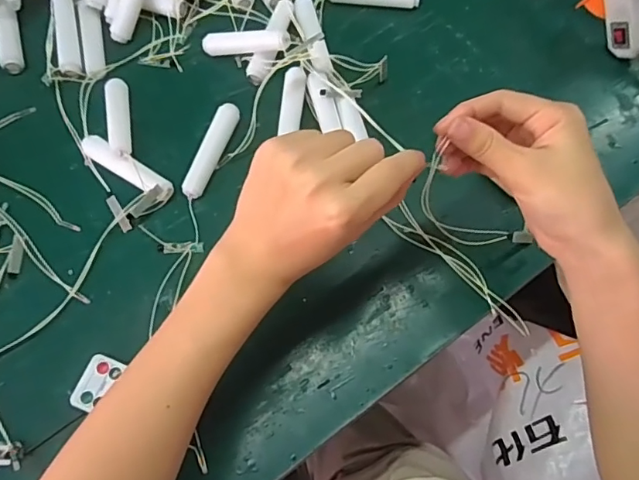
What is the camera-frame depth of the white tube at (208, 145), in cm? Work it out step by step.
Edges: (233, 103), (187, 197)
True size parallel to the image plane ≈ 8.9 cm
Size in the image = sqrt((233 - 187)^2 + (197 - 103)^2) = 105 px
Focal length ≈ 520 px
Depth = focal length * true size / size in the image = 520 * 8.9 / 105 = 44.1 cm
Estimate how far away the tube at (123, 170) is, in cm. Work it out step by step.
Edges: (82, 140), (171, 196)
True size parallel to the image plane ≈ 8.8 cm
Size in the image = sqrt((171 - 82)^2 + (196 - 140)^2) = 105 px
Depth = focal length * true size / size in the image = 520 * 8.8 / 105 = 43.6 cm
